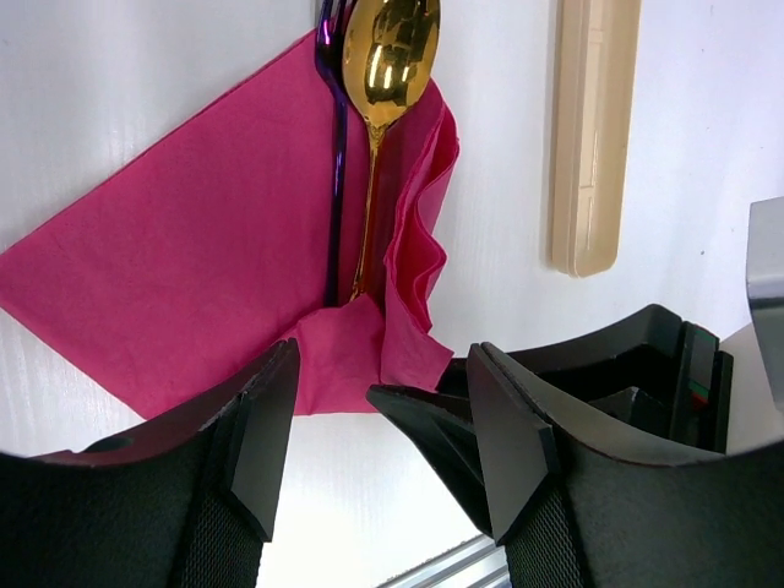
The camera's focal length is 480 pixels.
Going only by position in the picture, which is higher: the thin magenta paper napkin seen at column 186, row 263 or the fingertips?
the thin magenta paper napkin seen at column 186, row 263
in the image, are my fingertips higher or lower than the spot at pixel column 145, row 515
higher
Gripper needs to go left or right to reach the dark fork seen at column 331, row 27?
left
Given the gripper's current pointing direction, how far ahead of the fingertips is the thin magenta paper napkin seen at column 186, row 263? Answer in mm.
about 55 mm
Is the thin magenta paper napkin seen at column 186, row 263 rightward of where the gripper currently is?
no
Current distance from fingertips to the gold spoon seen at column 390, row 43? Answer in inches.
about 5 in
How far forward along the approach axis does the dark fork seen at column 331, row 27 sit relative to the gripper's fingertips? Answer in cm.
about 13 cm
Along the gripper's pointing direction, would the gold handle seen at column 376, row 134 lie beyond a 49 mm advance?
yes
